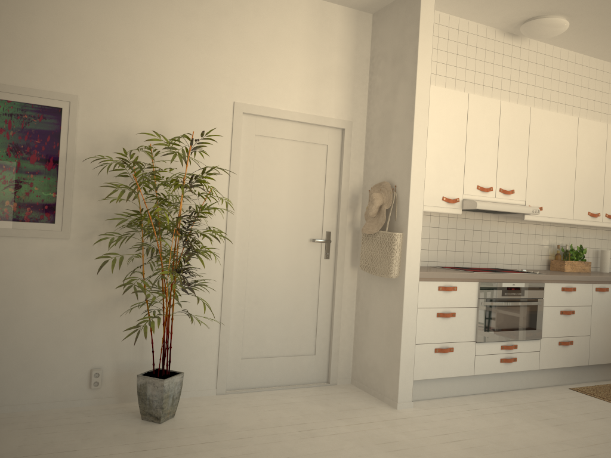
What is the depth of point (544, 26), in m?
4.076
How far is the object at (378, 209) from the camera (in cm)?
383.6
